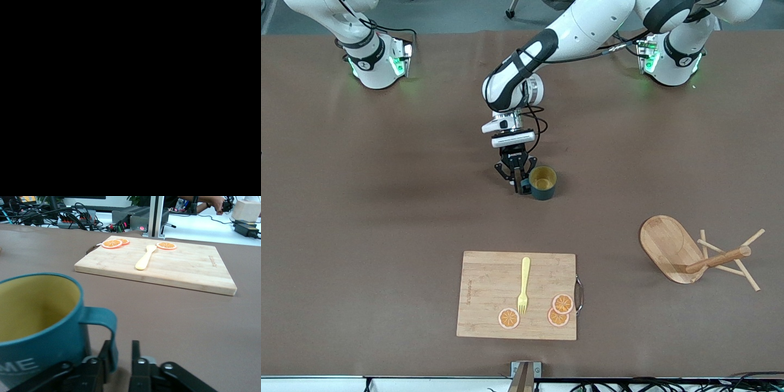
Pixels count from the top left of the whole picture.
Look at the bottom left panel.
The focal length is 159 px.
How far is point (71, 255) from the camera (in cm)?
42.7
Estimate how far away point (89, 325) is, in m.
0.225
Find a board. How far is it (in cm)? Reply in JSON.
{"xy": [163, 263], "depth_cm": 36.0}
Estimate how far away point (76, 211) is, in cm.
68.0
